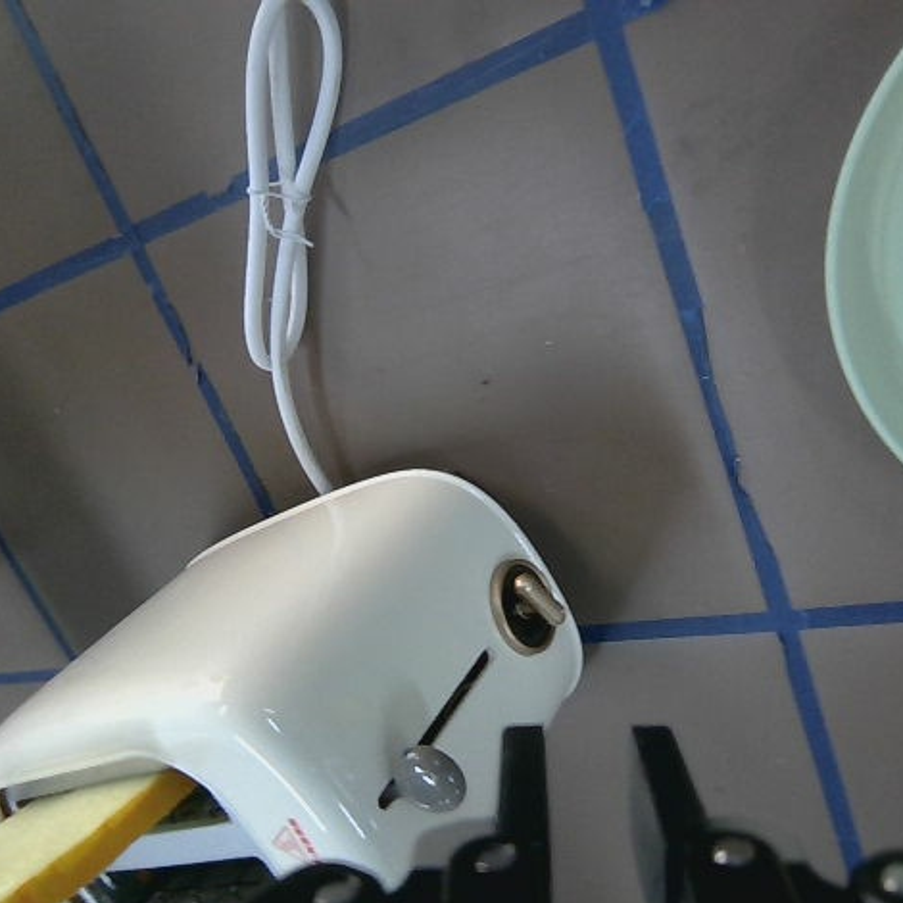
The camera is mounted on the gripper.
| the toaster near (333, 667) horizontal side vs hand | Left. |
| depth to the toaster near (333, 667) | 29cm. |
